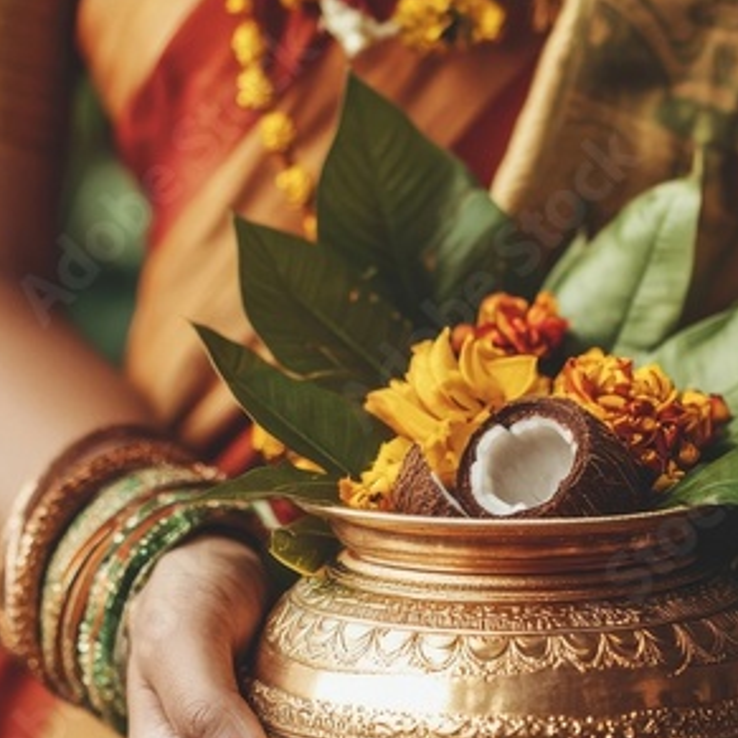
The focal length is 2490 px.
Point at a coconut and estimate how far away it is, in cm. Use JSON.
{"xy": [549, 465], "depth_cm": 71.1}
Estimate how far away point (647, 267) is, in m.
0.799
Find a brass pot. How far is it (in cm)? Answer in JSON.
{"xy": [523, 691], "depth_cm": 66.3}
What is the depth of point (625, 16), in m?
0.842
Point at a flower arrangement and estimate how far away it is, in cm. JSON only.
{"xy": [513, 356], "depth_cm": 74.9}
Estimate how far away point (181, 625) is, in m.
0.737
